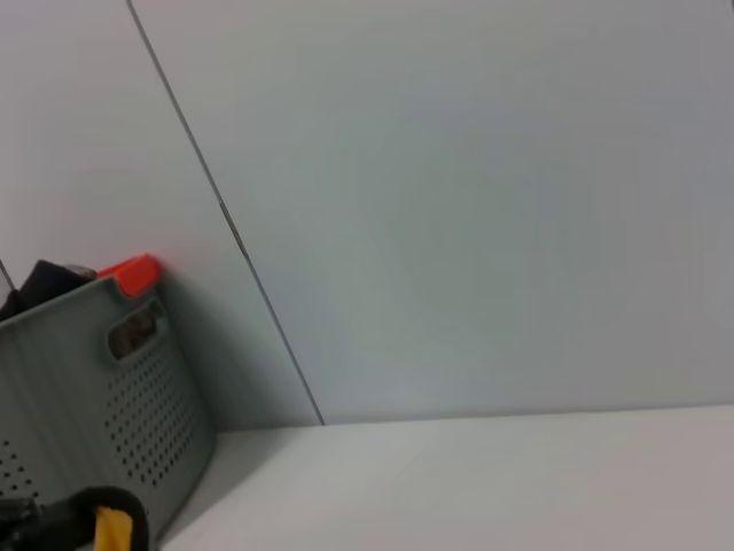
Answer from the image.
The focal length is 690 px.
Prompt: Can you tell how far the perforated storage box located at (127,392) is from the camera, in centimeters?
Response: about 53.3 cm

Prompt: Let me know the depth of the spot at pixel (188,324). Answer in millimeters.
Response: about 674 mm

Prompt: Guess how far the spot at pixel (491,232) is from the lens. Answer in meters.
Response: about 0.471 m

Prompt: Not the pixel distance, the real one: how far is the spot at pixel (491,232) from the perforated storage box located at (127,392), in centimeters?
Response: about 29.9 cm

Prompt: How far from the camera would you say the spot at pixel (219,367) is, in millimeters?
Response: about 675 mm

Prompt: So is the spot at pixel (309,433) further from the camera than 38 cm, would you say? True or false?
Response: true

